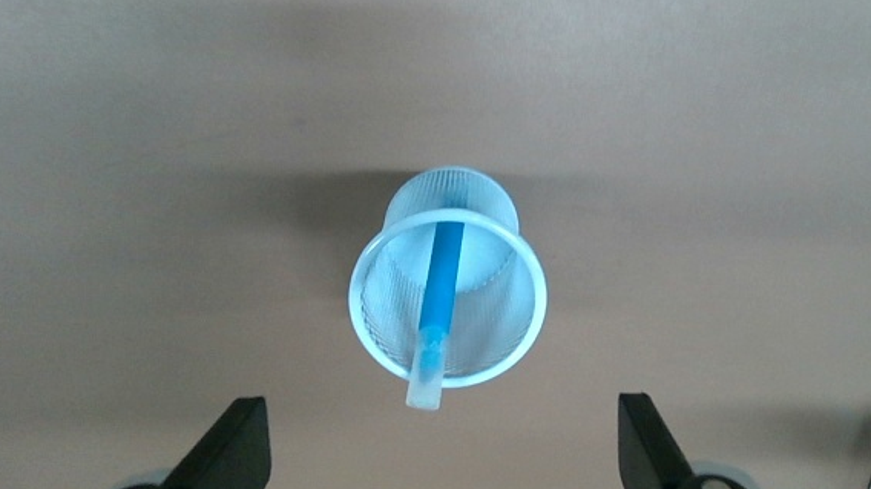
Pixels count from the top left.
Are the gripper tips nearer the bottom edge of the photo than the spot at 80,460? Nope.
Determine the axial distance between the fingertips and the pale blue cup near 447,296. Looks like 126 millimetres.
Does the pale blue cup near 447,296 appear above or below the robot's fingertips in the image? The pale blue cup near 447,296 appears above the robot's fingertips in the image.
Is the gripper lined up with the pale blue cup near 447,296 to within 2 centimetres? Yep
